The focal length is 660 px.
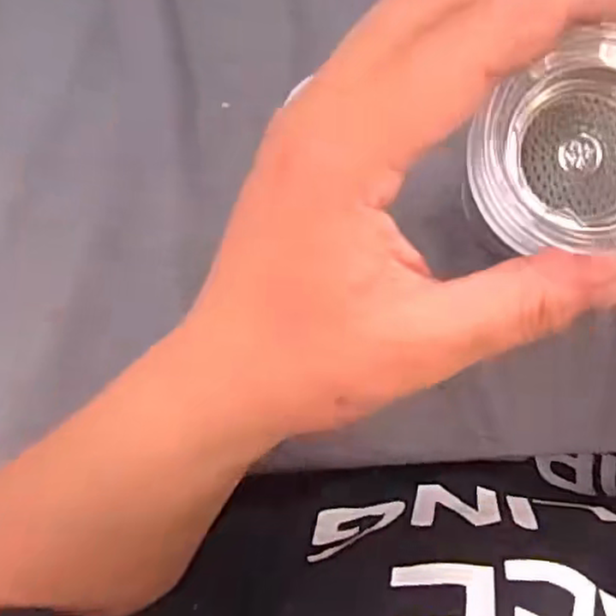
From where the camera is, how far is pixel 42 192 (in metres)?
0.385

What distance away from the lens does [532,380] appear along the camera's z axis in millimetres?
337

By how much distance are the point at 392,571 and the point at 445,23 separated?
7.80 inches

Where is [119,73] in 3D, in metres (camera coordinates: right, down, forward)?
(-0.095, -0.127, 0.371)

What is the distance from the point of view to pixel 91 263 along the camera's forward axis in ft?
1.294

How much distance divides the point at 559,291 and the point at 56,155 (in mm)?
303

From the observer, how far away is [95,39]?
375mm

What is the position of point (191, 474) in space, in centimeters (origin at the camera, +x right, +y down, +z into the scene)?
(-3.1, 4.7, 21.0)

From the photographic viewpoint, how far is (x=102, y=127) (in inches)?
14.78

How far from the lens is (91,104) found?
1.232 feet

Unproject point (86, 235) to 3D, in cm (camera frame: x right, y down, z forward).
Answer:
(-11.4, -4.2, 39.0)

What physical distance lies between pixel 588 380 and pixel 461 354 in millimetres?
201

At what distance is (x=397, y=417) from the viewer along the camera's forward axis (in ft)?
1.129

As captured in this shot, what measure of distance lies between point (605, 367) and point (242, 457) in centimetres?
21.5

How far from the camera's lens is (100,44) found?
37.4 cm

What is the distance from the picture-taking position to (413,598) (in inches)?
9.67

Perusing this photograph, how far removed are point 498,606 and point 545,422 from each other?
131 millimetres
